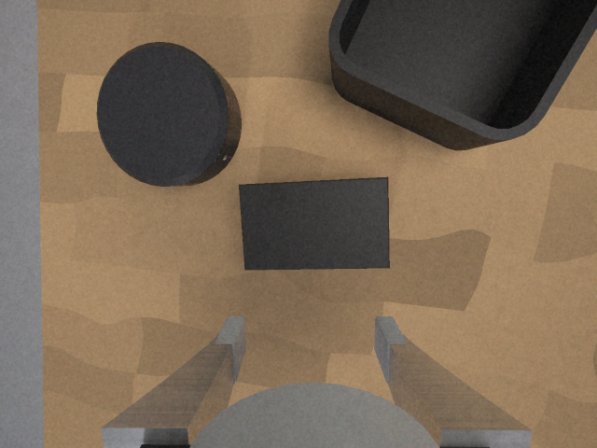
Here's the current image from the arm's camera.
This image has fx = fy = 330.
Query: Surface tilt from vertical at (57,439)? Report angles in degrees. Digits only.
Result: 90
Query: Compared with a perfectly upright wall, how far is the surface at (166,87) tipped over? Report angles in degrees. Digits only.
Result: 90
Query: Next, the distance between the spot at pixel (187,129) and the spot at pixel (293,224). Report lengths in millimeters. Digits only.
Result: 85
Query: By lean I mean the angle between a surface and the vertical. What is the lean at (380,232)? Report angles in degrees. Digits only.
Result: 90
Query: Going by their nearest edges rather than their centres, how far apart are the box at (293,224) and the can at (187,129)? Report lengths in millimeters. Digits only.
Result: 23
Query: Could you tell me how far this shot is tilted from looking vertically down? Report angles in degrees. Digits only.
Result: 11
